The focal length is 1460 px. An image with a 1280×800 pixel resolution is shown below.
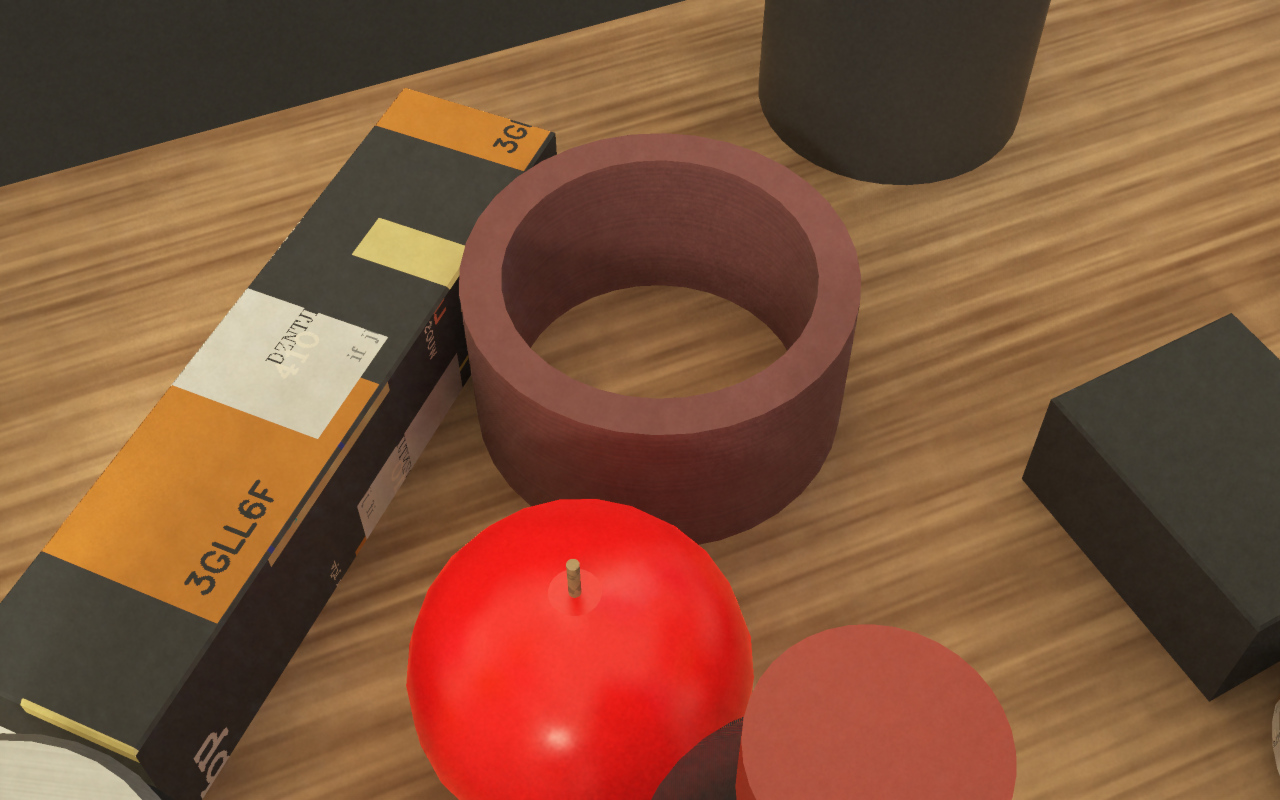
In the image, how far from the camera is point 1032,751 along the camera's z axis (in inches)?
12.92

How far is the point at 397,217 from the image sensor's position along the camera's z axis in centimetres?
37.3

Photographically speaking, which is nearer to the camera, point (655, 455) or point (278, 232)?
point (655, 455)

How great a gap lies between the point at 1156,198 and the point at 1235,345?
3.61 inches

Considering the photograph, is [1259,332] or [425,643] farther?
[1259,332]

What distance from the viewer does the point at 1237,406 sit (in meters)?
0.342

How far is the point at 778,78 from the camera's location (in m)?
0.433

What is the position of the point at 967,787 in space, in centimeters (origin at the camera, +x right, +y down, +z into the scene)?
(3.5, 4.2, 15.8)

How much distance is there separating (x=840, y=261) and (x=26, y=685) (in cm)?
20.3

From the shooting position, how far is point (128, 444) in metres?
0.331

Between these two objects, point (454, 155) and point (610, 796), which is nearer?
point (610, 796)

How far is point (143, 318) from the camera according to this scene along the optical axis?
40.5cm

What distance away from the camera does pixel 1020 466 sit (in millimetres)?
374

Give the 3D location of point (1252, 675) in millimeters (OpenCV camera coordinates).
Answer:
(141, 63, 337)

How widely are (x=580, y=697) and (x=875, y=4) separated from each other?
0.210 m

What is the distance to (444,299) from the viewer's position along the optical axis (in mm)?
358

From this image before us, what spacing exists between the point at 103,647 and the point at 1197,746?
0.238 m

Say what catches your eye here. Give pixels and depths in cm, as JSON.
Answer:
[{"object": "box", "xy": [1179, 495], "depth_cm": 32.7}]
